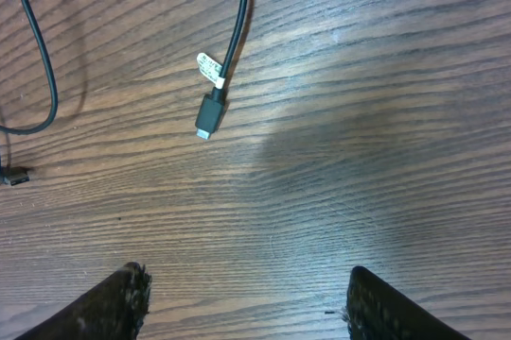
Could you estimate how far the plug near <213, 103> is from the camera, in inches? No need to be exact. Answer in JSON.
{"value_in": 7}

